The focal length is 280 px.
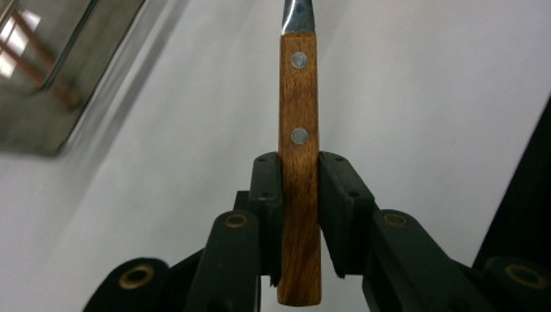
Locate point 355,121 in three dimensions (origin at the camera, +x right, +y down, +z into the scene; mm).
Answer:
(45, -20, 158)

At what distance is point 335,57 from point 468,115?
0.08 m

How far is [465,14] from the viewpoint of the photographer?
0.531 feet

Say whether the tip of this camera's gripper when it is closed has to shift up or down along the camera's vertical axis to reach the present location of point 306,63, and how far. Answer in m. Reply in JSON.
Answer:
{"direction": "up", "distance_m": 0.036}

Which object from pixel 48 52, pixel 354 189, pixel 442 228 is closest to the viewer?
pixel 354 189

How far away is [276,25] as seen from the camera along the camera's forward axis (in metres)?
0.17

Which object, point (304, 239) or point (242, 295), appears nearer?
point (242, 295)

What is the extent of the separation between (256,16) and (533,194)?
0.18 meters

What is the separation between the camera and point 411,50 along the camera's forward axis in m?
0.16

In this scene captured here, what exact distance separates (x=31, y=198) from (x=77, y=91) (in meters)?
0.07

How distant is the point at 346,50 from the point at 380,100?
0.117 ft

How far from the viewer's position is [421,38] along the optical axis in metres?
0.16

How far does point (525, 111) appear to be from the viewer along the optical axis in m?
0.15

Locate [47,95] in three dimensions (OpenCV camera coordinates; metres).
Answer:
(-0.114, -0.030, 0.140)

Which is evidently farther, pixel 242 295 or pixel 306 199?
pixel 306 199

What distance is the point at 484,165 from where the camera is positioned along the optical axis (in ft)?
0.50

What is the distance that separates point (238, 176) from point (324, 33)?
0.10 meters

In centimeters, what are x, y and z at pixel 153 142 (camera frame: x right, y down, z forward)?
(-7.1, -0.8, 16.4)

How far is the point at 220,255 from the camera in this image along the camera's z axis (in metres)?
0.06

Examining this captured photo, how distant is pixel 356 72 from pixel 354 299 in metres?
0.12

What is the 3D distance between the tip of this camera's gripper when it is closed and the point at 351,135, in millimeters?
58

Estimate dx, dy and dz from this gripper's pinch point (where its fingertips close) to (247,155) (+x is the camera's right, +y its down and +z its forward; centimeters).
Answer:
(-2.5, -0.8, 4.6)

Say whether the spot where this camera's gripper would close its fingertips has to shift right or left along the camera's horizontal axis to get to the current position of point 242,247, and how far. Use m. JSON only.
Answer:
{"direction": "left", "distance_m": 0.016}

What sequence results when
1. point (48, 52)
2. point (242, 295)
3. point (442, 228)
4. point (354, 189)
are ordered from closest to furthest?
point (242, 295) → point (354, 189) → point (442, 228) → point (48, 52)

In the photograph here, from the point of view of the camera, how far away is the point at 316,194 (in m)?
0.09

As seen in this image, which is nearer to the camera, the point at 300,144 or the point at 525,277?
the point at 525,277

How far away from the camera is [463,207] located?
14.9cm
